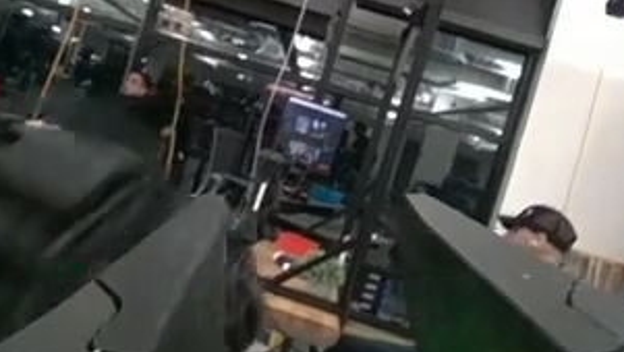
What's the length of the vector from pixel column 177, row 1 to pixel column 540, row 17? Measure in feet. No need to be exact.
Approximately 9 feet.
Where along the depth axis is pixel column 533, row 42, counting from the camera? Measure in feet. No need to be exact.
Around 17 feet.
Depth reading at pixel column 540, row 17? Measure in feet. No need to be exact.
17 feet from the camera.
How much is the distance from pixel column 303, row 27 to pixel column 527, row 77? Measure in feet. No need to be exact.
About 6 feet, straight-line.
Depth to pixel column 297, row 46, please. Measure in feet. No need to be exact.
Looks like 17 feet.
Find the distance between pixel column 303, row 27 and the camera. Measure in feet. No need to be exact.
I'd say 17 feet.
